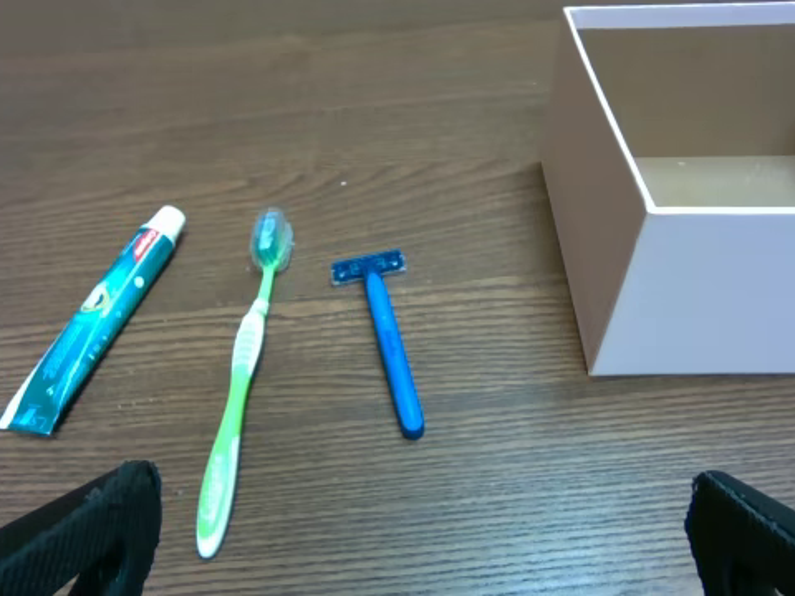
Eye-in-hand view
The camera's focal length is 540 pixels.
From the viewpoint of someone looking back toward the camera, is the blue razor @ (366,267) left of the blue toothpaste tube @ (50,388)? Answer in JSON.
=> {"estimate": "yes"}
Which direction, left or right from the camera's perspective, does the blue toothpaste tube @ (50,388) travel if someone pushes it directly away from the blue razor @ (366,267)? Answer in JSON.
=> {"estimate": "left"}
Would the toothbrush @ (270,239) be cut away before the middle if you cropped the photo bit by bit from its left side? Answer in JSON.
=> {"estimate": "yes"}
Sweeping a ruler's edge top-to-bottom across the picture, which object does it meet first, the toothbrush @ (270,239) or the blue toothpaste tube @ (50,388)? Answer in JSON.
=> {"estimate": "the toothbrush"}
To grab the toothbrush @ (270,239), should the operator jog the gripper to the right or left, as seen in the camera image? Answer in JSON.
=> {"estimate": "left"}
